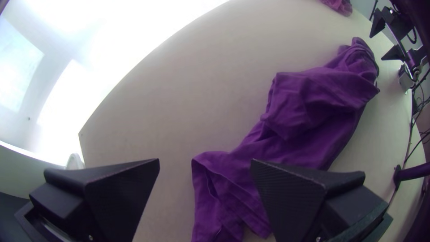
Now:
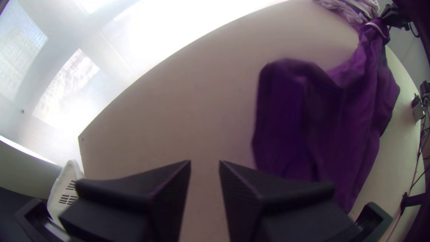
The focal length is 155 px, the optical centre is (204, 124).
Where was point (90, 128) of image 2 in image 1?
[87, 125]
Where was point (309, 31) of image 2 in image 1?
[271, 12]
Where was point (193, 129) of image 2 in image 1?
[161, 111]
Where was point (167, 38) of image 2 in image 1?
[144, 40]
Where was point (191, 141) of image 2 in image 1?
[161, 121]
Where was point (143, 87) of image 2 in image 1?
[125, 84]
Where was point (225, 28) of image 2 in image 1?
[191, 24]
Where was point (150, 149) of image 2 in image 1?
[131, 132]
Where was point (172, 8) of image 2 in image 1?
[144, 14]
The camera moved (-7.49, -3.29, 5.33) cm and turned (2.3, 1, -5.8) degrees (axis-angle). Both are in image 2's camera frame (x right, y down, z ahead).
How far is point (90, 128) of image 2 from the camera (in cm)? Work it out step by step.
Same point in image 1: (87, 125)
Lens distortion: too large to triangulate
Depth by eye ≈ 34.2 cm
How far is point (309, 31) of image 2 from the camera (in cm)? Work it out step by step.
Same point in image 1: (271, 12)
Lens distortion: too large to triangulate
Depth by eye ≈ 31.1 cm
